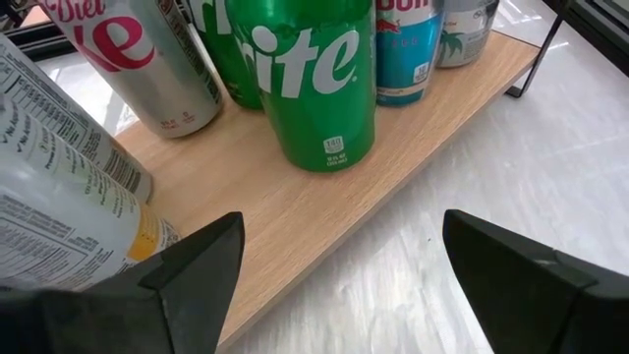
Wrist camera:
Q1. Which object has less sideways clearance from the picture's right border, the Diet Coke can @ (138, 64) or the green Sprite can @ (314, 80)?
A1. the green Sprite can

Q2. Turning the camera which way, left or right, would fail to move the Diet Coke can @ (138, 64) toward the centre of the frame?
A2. right

